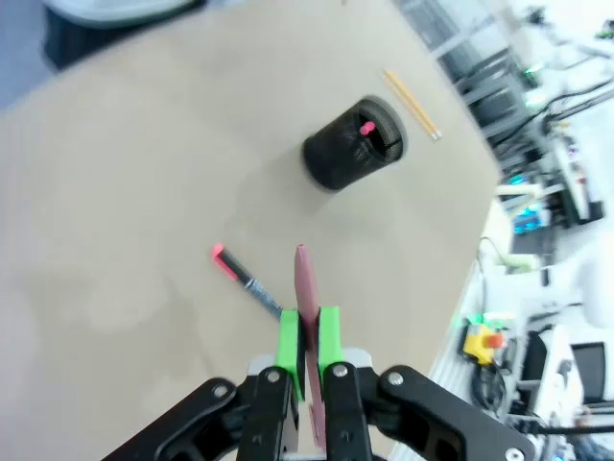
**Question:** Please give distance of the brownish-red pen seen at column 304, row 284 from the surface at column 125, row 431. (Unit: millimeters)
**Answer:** 242

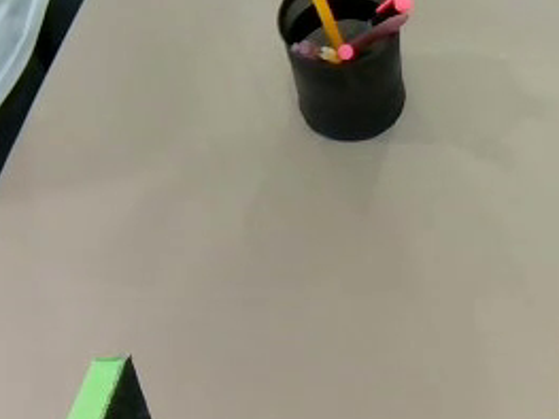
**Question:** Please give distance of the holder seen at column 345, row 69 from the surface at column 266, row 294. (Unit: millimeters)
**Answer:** 164

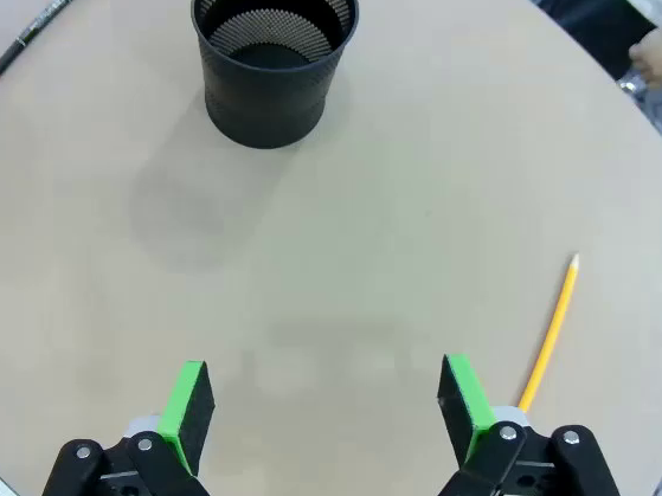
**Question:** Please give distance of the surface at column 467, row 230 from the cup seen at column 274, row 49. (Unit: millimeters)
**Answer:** 187

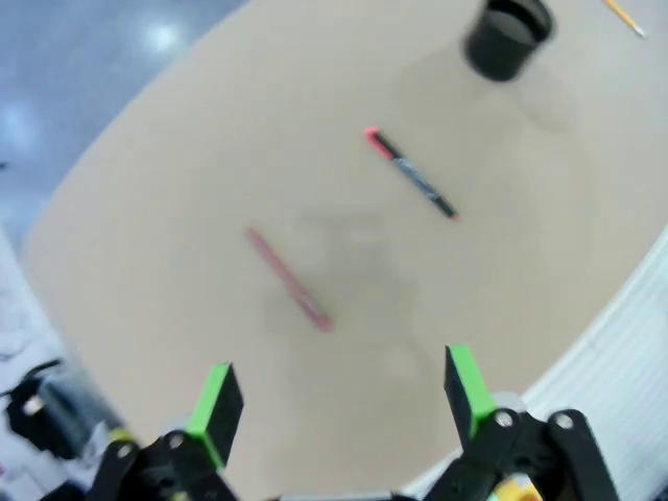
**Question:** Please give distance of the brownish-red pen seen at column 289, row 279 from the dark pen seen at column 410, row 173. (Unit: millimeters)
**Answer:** 177

